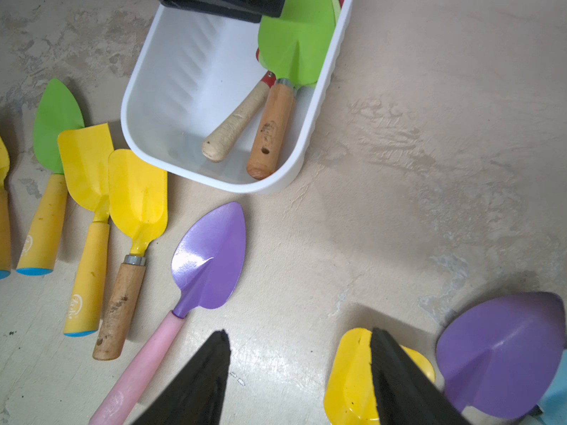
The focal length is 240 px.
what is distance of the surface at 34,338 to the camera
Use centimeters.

Looks like 28.2 centimeters.

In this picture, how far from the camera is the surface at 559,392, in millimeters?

176 millimeters.

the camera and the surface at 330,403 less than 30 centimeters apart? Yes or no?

Yes

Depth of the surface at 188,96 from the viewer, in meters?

0.256 meters, roughly.

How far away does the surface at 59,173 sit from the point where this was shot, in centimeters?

29.4 centimeters.

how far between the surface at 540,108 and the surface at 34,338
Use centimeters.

About 56.2 centimeters, straight-line.

